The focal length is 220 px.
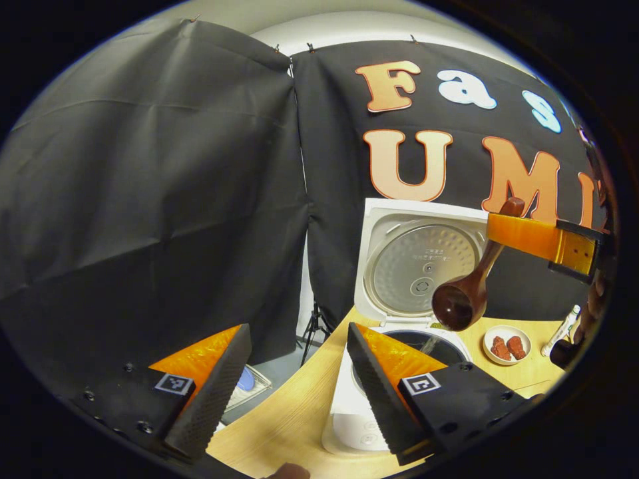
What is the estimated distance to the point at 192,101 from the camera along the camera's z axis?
1.239 ft

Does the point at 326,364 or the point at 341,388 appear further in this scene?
the point at 326,364

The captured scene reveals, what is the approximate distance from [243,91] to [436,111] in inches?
26.77

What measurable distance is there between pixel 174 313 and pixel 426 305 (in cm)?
59.2

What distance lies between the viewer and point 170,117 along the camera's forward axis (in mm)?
337

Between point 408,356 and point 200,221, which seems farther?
point 200,221

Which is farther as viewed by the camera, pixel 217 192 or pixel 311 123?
pixel 311 123

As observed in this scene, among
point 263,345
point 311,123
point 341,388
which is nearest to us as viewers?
point 341,388

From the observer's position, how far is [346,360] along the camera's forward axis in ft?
0.90

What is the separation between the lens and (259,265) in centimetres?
74.5

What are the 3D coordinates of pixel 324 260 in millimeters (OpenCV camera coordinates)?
(24, 109, 971)

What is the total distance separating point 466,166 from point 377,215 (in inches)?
21.95

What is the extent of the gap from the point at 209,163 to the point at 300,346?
1447 mm

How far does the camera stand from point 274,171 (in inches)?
28.59

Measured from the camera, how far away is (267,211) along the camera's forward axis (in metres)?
0.73

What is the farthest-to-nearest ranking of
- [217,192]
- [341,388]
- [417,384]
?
[217,192] → [341,388] → [417,384]

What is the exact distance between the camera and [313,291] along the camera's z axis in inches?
42.44

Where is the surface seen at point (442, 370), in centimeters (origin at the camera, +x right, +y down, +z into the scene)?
(5.8, 6.5, 6.7)

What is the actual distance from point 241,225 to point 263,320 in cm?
53.0

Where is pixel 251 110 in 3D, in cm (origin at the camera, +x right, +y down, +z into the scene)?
(-21.5, -50.2, 57.2)

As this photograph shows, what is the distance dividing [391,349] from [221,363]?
9.2cm

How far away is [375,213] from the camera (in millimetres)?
283

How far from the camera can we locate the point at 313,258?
100.3 cm
